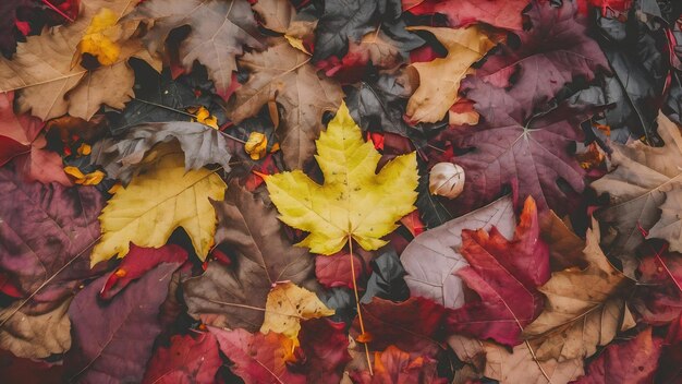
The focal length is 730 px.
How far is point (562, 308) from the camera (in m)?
0.464
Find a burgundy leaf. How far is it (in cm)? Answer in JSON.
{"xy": [519, 152], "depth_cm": 49.2}
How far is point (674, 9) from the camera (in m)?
0.527
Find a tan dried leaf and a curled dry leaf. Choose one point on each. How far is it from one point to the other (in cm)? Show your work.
Tan dried leaf: at (580, 307), depth ≈ 46.7 cm
Curled dry leaf: at (248, 266), depth ≈ 47.7 cm
Difference in the image plane ≈ 21.6 cm
Depth difference = 47.7 - 46.7 = 1.0 cm
Distance = √(difference in the image plane² + depth difference²) = √(21.6² + 1.0²) = 21.6 cm
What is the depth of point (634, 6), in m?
0.508
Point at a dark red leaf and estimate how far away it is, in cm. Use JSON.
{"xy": [502, 280], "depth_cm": 46.8}
